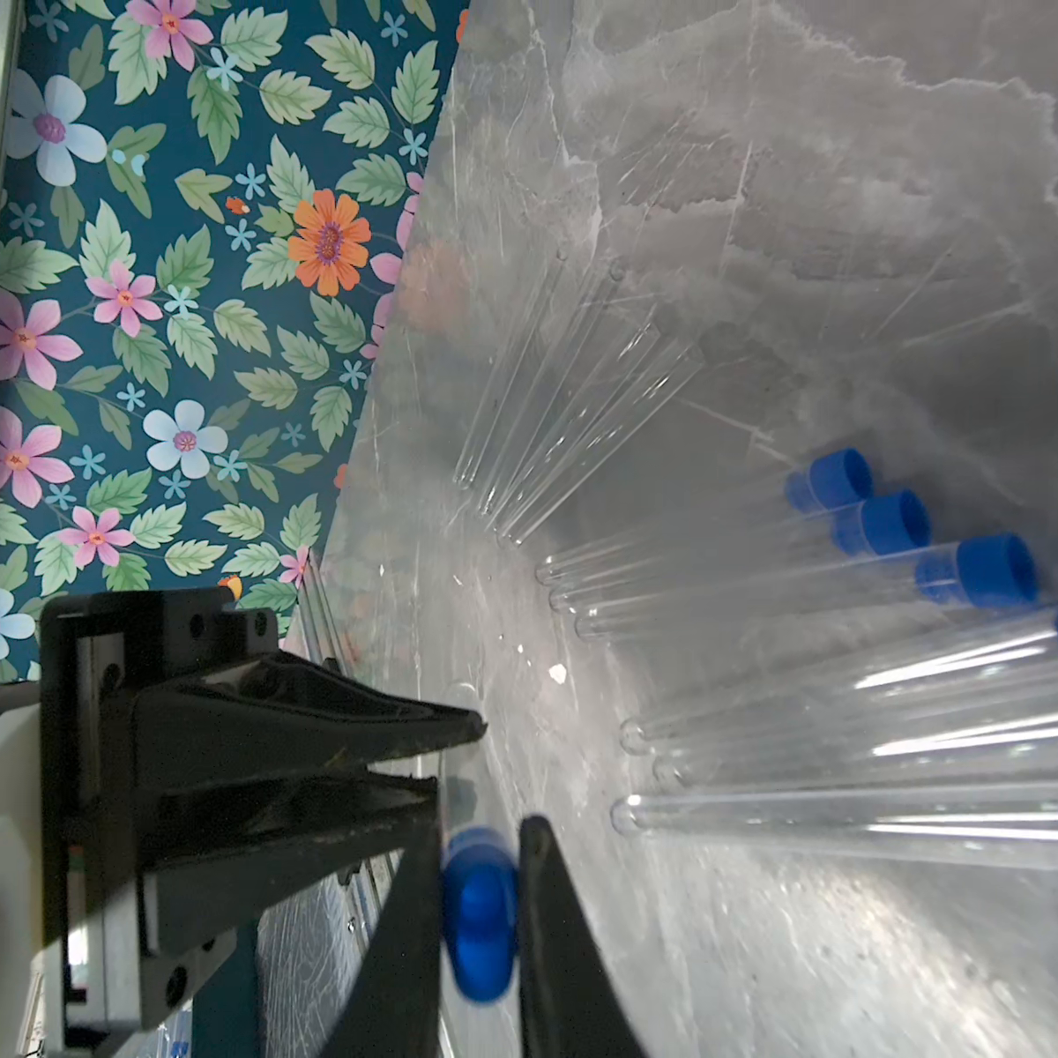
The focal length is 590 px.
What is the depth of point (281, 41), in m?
0.591
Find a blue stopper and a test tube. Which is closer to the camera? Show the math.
Blue stopper: pixel (833, 482), depth ~ 16.9 cm
Test tube: pixel (774, 501), depth ~ 19.7 cm
Comparison: 16.9 < 19.7
Answer: blue stopper
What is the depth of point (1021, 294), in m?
0.147
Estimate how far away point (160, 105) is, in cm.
58.2
